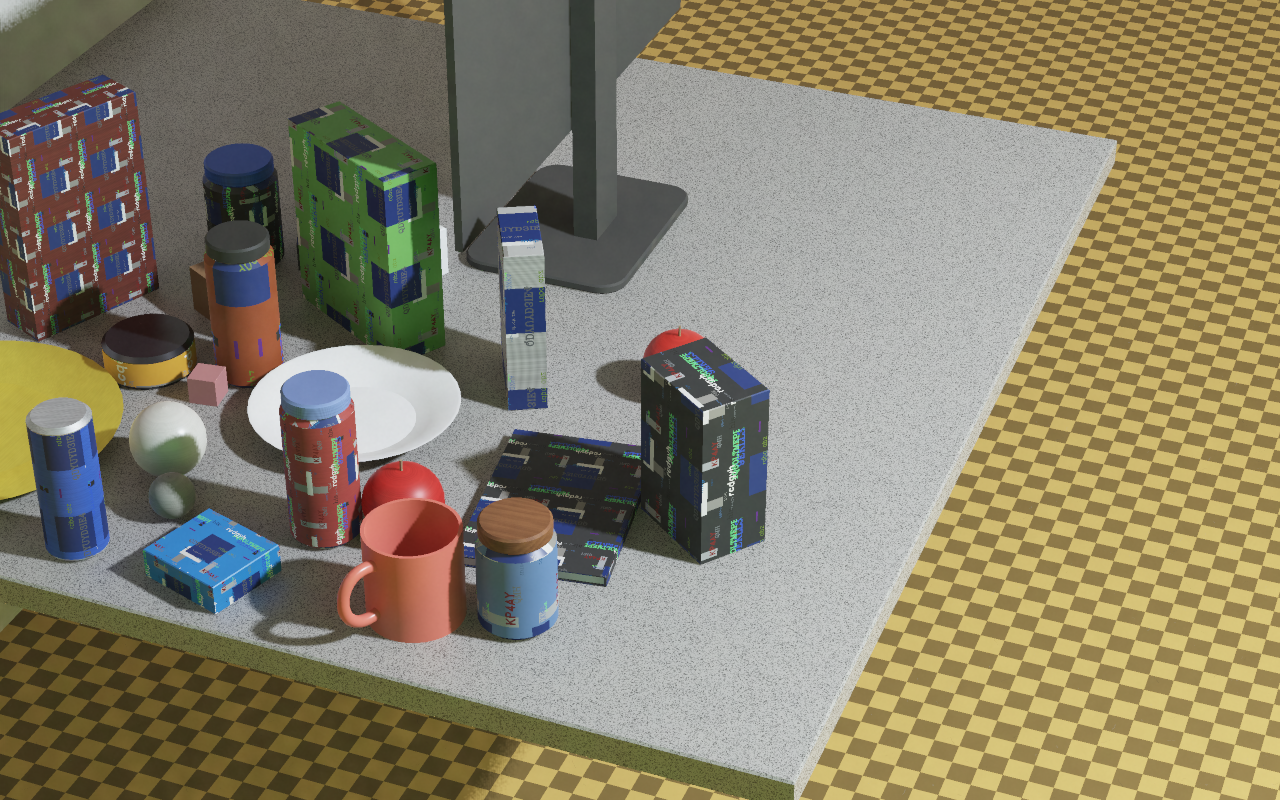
farther one between the box at (x=368, y=229) and the point at (x=319, y=690) - the point at (x=319, y=690)
3D dist the ball at (x=167, y=438) to the point at (x=689, y=622) - 0.48 meters
3D distance between the jar at (x=243, y=301) and the box at (x=368, y=229) - 0.13 meters
viewer distance to the point at (x=1058, y=764) - 2.81 meters
